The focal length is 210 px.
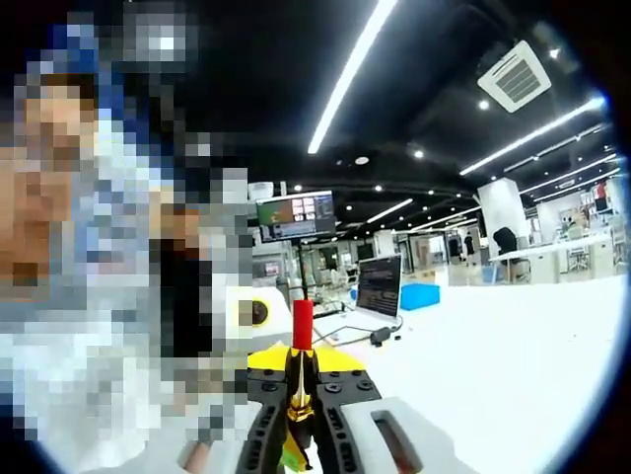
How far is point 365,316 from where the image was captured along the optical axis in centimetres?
96.6

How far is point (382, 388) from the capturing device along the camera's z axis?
0.322 metres
